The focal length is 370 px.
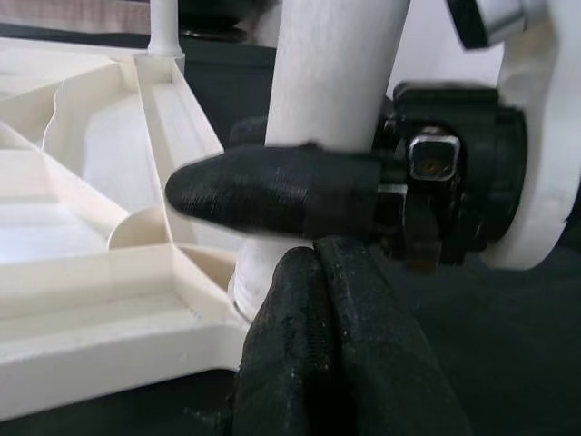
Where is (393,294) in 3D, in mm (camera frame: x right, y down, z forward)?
(19, 14, 68)

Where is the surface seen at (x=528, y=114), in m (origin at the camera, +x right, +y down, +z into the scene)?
(0.063, -0.027, 0.097)

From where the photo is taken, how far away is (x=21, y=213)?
225 mm

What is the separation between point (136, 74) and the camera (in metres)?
0.43

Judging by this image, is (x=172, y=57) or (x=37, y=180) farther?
(x=172, y=57)

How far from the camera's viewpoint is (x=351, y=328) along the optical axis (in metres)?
0.06

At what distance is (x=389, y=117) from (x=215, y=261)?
103mm

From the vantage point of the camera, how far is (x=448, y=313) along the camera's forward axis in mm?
227

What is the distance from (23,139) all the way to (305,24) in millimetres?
229

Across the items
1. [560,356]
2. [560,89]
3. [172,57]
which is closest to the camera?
[560,89]

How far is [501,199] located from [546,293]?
0.21 metres

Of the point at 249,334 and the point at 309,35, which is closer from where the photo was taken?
the point at 249,334

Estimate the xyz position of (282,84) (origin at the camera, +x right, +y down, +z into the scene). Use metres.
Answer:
(-0.002, -0.037, 0.105)

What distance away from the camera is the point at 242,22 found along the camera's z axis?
1.05m

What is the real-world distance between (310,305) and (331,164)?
0.04 metres

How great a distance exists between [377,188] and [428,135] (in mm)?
21

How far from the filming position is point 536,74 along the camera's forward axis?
94mm

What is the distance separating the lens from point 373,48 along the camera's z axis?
93 millimetres

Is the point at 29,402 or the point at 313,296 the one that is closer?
the point at 313,296

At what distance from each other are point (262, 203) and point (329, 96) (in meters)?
0.03

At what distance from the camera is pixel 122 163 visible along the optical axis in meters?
0.28

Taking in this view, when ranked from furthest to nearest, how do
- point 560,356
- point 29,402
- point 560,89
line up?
1. point 560,356
2. point 29,402
3. point 560,89

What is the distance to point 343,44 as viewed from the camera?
92 millimetres
